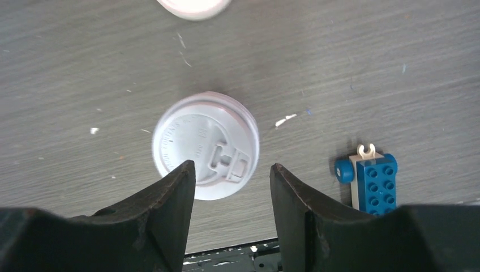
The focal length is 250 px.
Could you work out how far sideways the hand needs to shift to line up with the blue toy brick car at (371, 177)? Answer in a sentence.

The TCP must translate sideways to align with the blue toy brick car at (371, 177), by 5.6 in to the right.

